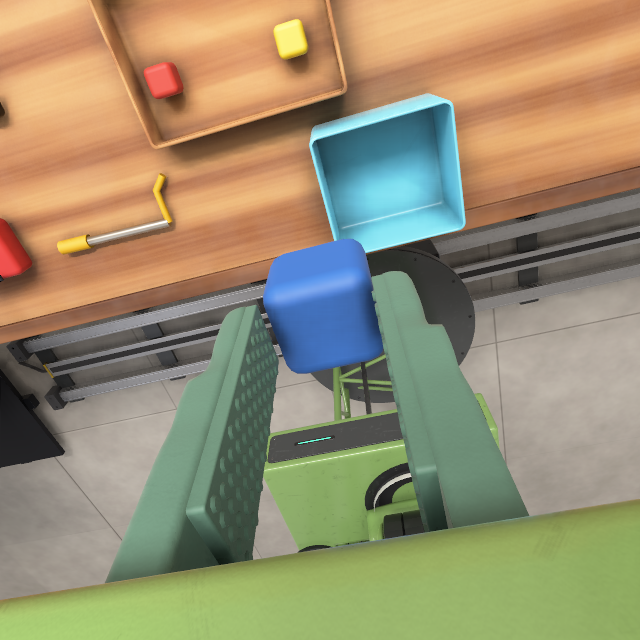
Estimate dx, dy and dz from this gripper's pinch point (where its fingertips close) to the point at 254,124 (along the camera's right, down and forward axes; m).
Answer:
(-0.075, -0.217, 0.361)

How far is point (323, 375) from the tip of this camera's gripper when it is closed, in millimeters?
1157

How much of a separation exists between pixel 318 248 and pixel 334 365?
0.040 meters

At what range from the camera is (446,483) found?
0.063m

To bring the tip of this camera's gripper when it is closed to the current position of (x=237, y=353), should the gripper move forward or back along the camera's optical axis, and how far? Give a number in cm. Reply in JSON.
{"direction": "back", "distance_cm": 3.5}

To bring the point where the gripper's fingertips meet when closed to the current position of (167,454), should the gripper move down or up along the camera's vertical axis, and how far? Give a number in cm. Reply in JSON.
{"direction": "down", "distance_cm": 3.2}

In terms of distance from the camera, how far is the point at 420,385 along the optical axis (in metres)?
0.082

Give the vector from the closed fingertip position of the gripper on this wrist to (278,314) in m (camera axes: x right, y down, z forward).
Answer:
(-0.013, 0.004, -0.012)

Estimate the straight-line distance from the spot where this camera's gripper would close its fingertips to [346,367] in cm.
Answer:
114.1

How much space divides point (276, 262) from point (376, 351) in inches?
1.77

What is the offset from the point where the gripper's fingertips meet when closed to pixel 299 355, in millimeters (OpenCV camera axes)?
(-7, 17, -5)

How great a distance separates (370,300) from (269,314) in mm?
31

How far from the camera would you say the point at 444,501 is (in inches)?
2.58

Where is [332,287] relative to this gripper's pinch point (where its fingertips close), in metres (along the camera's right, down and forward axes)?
(0.003, -0.003, -0.017)

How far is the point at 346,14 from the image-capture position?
1.488ft

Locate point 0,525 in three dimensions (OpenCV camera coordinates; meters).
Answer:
(-1.496, 0.962, 2.081)

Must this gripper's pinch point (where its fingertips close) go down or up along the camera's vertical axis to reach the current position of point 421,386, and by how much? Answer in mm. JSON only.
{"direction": "down", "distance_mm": 18}

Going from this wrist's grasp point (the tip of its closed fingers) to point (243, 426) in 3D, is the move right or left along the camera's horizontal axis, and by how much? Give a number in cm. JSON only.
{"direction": "left", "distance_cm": 1.8}

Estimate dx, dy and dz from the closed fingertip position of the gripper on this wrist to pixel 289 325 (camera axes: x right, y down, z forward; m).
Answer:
(-0.010, 0.008, -0.011)

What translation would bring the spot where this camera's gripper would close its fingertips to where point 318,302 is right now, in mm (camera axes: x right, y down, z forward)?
(-1, 1, -15)
